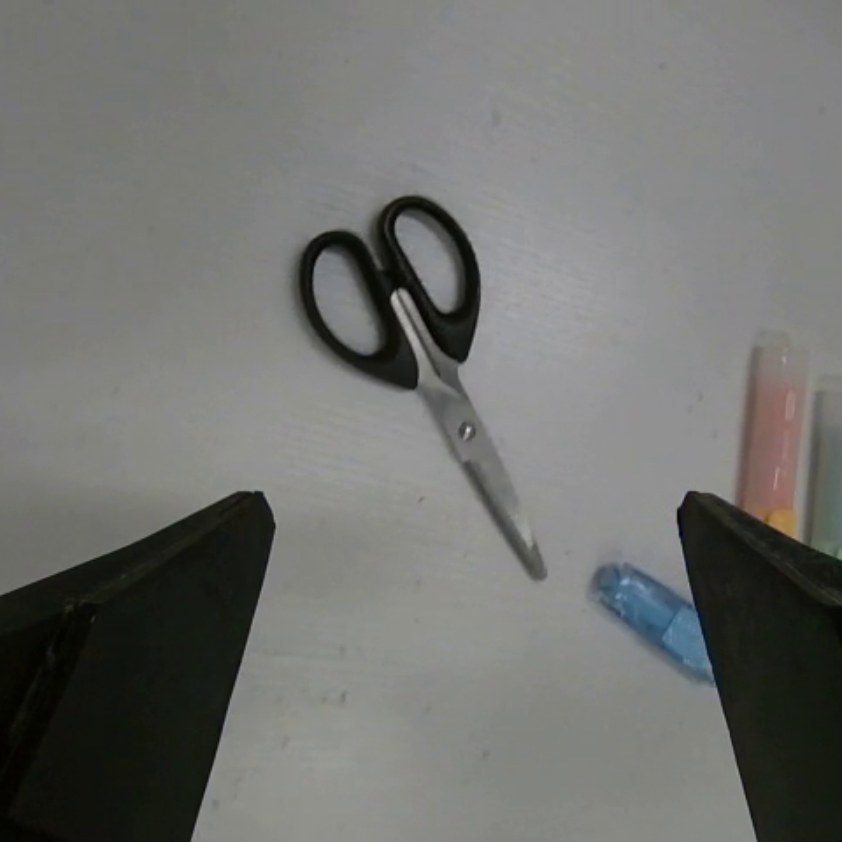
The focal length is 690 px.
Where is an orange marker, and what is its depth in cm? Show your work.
Position in the image: (779, 378)
Edges: (748, 431), (800, 435)
Size in pixels = sqrt((800 - 748)^2 + (435 - 431)^2) = 52 px
True size ≈ 2.4 cm
Depth = focal length * true size / size in pixels = 690 * 2.4 / 52 = 31.8 cm
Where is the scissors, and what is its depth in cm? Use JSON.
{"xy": [428, 341], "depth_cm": 25.1}
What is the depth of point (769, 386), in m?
0.306
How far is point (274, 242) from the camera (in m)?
0.232
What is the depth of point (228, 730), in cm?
24.5
